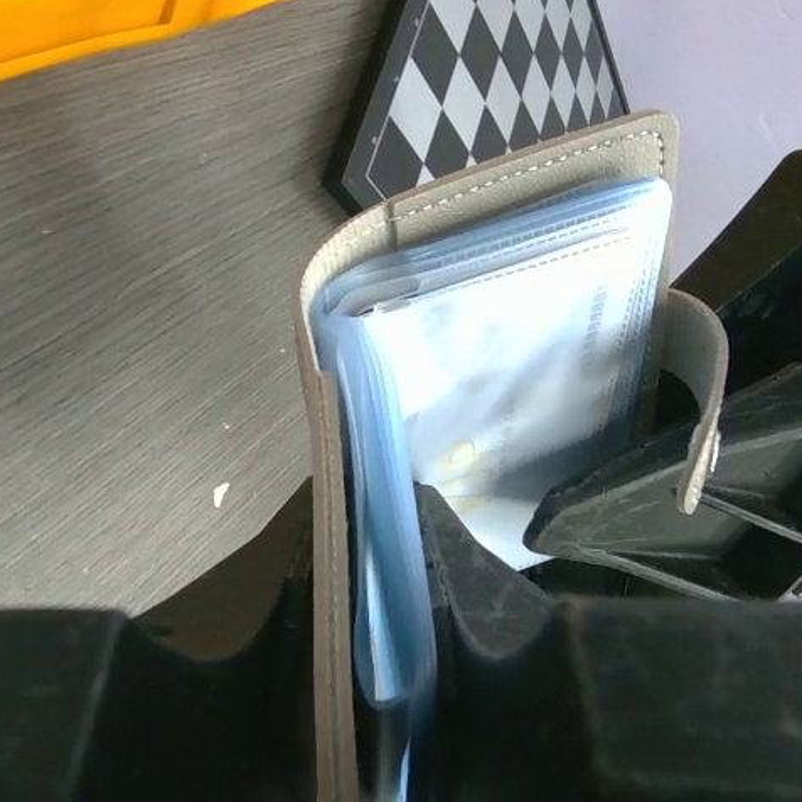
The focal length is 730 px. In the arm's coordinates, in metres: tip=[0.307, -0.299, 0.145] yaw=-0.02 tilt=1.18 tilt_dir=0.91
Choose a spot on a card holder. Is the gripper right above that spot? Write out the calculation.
Card holder: pixel (619, 152)
Where the gripper would land: (21, 449)
Offset right in the picture ≈ 0.015 m
Offset up in the picture ≈ 0.064 m
Picture right, in the arm's axes = (cos(yaw), sin(yaw)) = (cos(-0.02), sin(-0.02)) = (1.000, -0.020)
Picture up, in the arm's axes = (-sin(yaw), cos(yaw)) = (0.020, 1.000)
Move = offset right * picture right + offset up * picture up = 0.015 * (1.000, -0.020) + 0.064 * (0.020, 1.000) = (0.016, 0.064) m
Goal = tip + move = (0.307, -0.299) + (0.016, 0.064) = (0.323, -0.235) m
Length of the move = sqrt(0.016^2 + 0.064^2) = 0.066 m
Lined up (within 0.02 m)? 0.066 >= 0.02, so no
